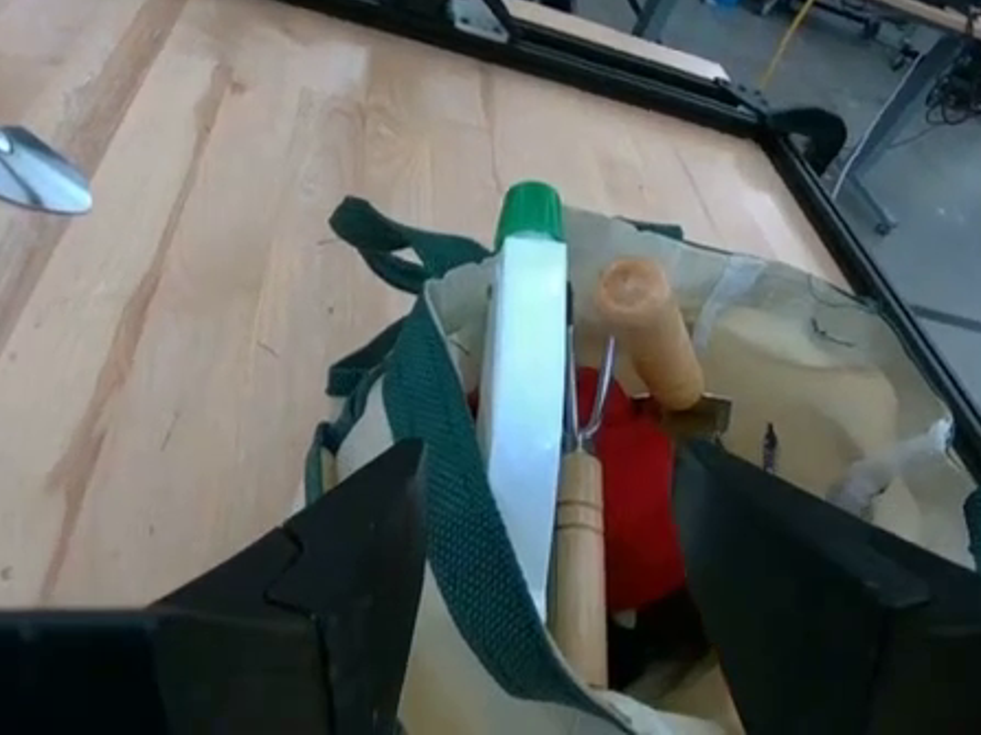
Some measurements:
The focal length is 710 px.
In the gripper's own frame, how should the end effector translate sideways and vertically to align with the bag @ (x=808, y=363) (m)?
right 0.092m / down 0.026m

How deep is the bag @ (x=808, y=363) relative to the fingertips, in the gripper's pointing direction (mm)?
around 106mm

